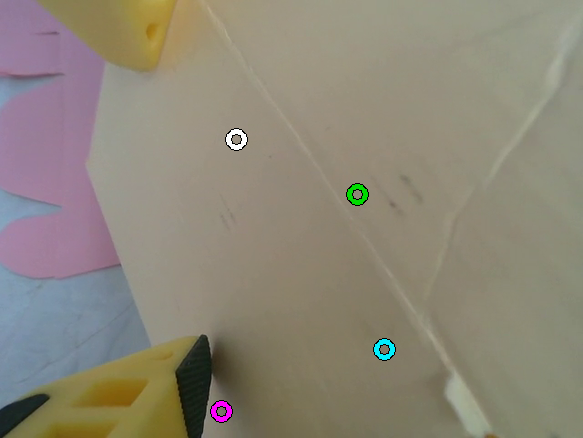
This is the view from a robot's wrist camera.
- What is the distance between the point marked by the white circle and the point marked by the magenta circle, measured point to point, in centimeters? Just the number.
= 7.4
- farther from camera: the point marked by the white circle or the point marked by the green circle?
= point marked by the white circle
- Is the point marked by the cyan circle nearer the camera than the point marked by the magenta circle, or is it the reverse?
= point marked by the cyan circle
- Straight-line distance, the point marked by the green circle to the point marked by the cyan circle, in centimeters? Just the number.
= 2.7
